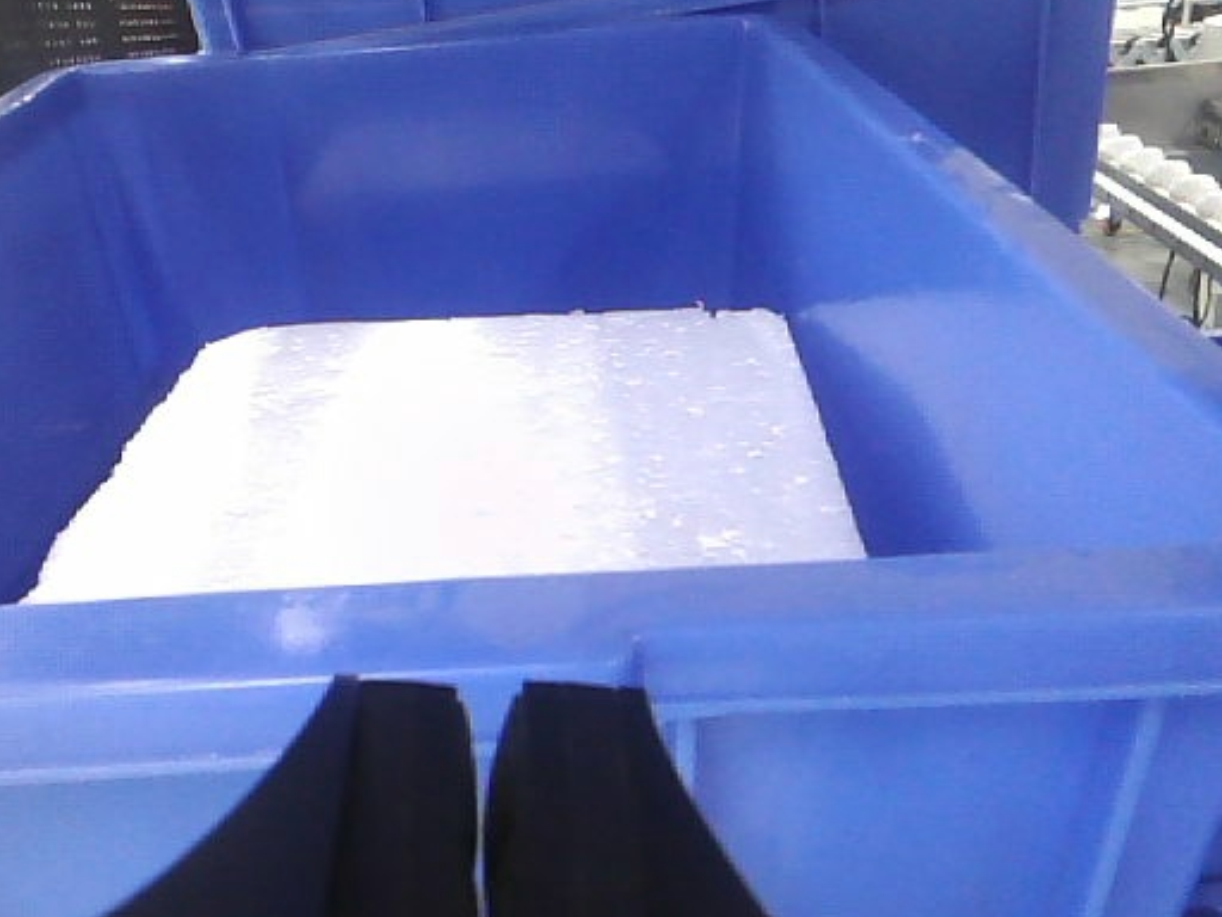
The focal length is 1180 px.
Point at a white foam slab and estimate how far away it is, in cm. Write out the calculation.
Position in the image: (457, 450)
Edges: (115, 467), (823, 428)
Span in the image = √((823 − 115)² + (467 − 428)²) = 709 px
Actual span ≈ 24.7 cm
Depth = focal length × actual span ÷ span in the image = 1180 × 24.7 ÷ 709 = 41.1 cm
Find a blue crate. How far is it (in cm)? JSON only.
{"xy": [430, 631], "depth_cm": 16.1}
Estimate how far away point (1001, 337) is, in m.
0.281
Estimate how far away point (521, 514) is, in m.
0.366
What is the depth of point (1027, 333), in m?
0.267
